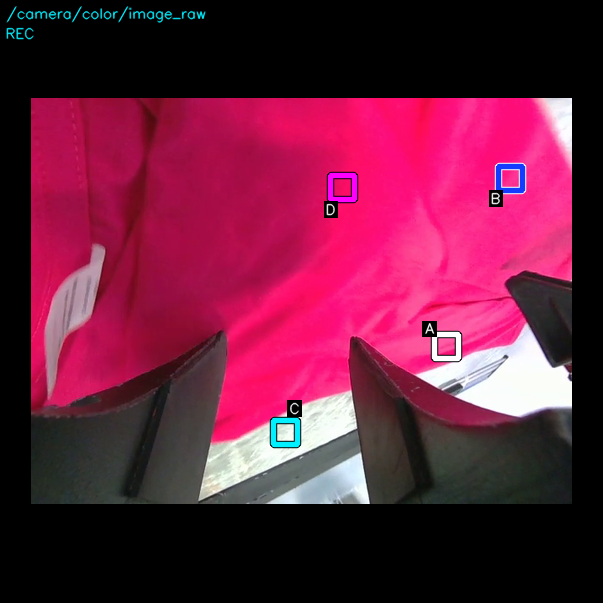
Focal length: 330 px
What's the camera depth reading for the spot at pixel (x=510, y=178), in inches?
around 8.0in
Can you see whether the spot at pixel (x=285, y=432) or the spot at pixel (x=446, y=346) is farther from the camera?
the spot at pixel (x=446, y=346)
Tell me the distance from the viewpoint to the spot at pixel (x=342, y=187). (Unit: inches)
around 5.2in
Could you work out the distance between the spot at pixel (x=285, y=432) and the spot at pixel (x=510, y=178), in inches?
around 10.9in
